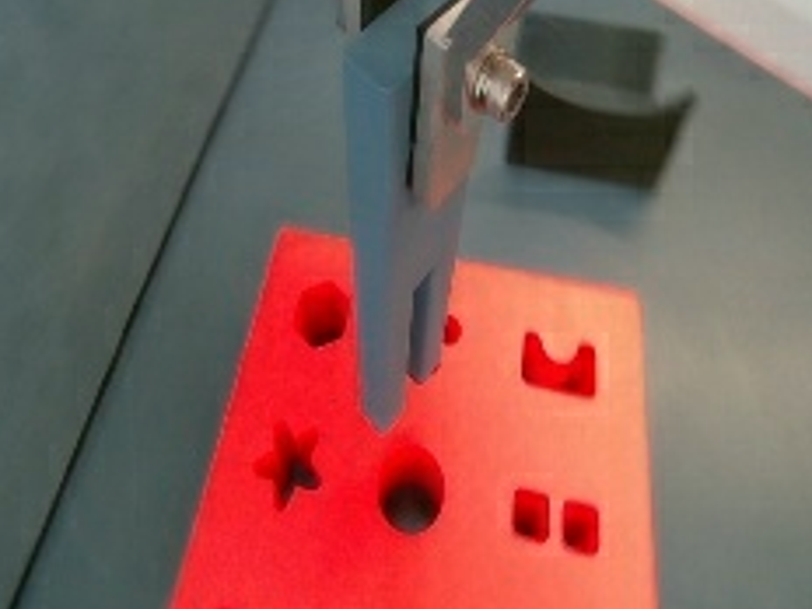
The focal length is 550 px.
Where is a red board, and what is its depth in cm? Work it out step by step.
Location: (323, 589)
Opposite edges: (215, 462), (649, 462)
Size in the image = 649 - 215 = 434 px
Actual size: about 23.2 cm
Distance = focal length * actual size / size in the image = 550 * 23.2 / 434 = 29.4 cm
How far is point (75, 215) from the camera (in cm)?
36.1
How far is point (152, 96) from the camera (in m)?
0.414
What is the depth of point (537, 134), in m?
0.419
